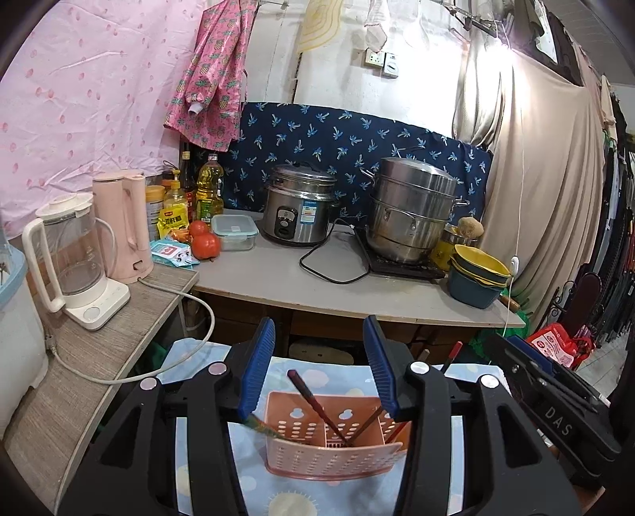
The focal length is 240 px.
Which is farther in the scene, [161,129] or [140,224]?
[161,129]

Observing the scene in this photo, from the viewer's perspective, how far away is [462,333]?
2.521ft

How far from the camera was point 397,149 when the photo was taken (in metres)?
0.944

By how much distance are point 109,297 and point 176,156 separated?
2.273ft

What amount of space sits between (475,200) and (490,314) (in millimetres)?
548

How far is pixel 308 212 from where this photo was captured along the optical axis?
0.789m

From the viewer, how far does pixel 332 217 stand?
3.711 feet

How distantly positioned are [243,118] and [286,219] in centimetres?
53.9

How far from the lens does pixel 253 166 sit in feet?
3.316

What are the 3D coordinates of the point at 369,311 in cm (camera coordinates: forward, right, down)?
(58.3, 12.8, 13.2)

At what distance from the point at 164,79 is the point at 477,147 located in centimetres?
141.2

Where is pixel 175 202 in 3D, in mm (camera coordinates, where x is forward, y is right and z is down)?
(664, -450, -175)

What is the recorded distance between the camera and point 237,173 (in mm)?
1035

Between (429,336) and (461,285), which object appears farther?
(429,336)

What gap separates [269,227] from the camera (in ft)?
2.708

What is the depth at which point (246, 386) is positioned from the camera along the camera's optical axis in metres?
0.073

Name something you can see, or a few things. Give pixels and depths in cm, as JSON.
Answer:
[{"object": "pink utensil holder", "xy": [331, 441], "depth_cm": 27.8}, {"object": "worktop", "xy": [278, 278], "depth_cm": 64.5}]

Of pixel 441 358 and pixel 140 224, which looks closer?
pixel 140 224
